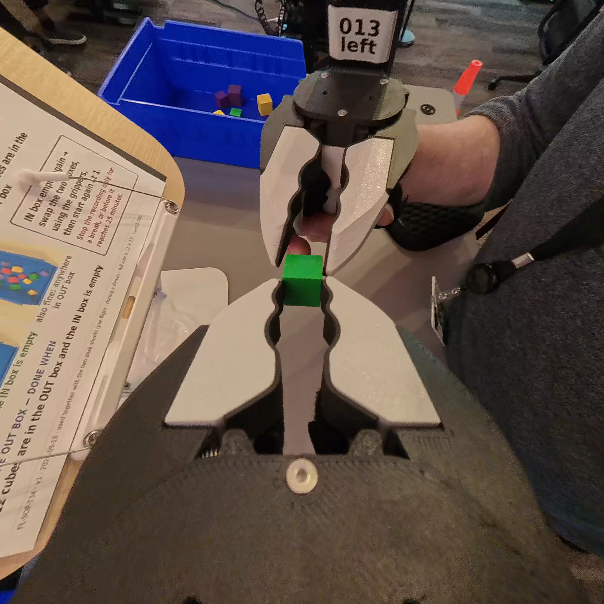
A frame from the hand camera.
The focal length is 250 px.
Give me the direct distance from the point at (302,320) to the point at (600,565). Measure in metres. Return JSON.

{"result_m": 1.734}

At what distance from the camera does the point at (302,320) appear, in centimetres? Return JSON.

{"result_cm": 38.5}

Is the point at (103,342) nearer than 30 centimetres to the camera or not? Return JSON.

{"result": true}

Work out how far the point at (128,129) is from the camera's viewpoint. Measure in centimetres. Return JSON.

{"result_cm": 23.5}

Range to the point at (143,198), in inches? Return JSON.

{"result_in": 9.0}

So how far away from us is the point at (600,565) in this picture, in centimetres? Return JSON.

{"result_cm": 103.5}

